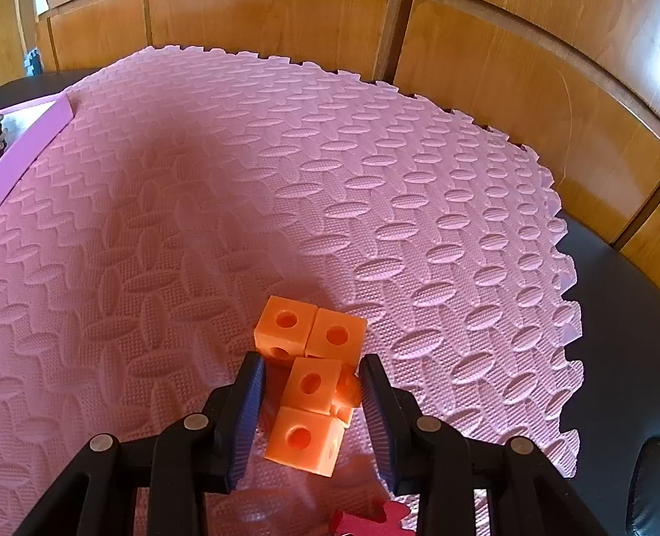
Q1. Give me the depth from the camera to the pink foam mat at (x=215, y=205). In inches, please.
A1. 6.8 inches

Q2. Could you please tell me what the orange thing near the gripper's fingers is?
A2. It is a group of orange cubes joined together, with round holes in their faces.

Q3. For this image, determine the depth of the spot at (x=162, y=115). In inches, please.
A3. 8.9 inches

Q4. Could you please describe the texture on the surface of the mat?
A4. It has a raised pattern of elongated ovals set at alternating angles, a bit like a woven or tread-plate design.

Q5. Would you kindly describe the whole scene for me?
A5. A black two-fingered gripper is positioned around some orange cubes above a pink mat. The mat lies on a black surface, with brown wooden panels behind it. Part of a light purple-edged object shows at the left, and something red is visible at the bottom.

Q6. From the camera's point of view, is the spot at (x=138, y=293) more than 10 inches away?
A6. no

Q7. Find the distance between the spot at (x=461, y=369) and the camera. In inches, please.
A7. 5.4 inches

